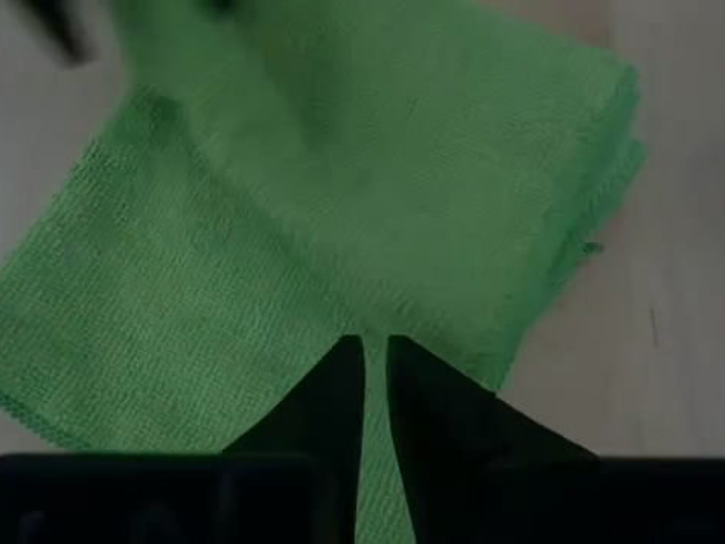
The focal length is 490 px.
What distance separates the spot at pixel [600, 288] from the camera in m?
0.163 meters
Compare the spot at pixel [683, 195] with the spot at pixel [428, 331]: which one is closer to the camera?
The spot at pixel [428, 331]
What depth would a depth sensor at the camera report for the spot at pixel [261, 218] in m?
0.158 meters
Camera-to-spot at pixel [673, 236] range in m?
0.168 meters
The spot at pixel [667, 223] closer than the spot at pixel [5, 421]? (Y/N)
N
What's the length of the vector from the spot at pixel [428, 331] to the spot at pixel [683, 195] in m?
0.102 meters
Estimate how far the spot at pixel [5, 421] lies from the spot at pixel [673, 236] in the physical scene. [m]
0.222 meters
